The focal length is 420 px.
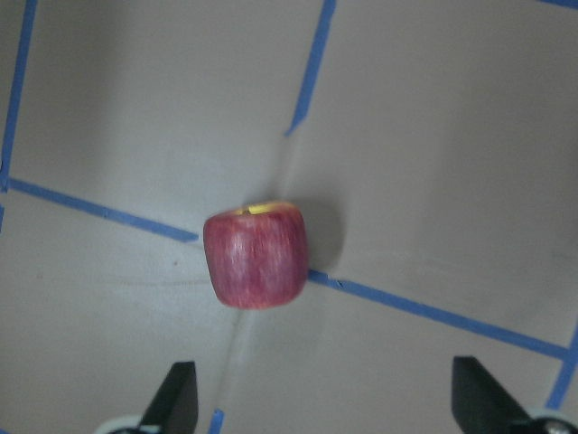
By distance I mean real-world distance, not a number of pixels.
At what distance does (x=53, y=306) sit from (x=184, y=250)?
124 millimetres

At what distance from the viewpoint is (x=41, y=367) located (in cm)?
34.8

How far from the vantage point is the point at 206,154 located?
31.3cm

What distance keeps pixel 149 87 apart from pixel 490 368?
1.052 feet

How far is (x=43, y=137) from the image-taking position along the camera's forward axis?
331 mm

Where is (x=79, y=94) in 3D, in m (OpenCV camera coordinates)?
(-0.163, -0.094, 0.323)

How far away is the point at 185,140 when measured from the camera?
31.4 centimetres

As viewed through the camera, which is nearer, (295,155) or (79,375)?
(295,155)

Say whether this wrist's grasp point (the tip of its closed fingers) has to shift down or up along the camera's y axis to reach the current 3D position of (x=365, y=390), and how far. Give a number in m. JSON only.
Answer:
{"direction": "down", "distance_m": 0.070}

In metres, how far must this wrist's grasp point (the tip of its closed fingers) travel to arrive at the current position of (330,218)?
0.154

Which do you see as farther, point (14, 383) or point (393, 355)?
point (14, 383)

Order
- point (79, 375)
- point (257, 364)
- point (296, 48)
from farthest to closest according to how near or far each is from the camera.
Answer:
1. point (79, 375)
2. point (257, 364)
3. point (296, 48)

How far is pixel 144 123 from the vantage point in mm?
318

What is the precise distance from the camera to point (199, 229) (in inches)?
12.49

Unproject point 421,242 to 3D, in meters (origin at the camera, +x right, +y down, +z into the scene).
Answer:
(0.092, 0.018, 0.295)

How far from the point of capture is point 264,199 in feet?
1.008

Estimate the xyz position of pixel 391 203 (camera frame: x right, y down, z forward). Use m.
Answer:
(0.071, -0.009, 0.296)

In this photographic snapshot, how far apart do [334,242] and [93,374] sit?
22.5cm

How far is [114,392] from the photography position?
1.114 ft

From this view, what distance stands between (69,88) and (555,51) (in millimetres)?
348

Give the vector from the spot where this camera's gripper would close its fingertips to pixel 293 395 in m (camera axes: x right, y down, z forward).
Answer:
(-0.010, 0.077, 0.158)

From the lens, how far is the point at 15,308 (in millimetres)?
347

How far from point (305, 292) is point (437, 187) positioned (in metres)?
0.119

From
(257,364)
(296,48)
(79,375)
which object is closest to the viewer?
(296,48)

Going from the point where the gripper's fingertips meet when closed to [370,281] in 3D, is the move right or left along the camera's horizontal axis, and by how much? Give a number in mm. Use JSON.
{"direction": "right", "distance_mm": 46}

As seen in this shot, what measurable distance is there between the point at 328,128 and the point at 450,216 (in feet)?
0.343

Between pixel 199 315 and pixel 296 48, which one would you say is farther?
pixel 199 315
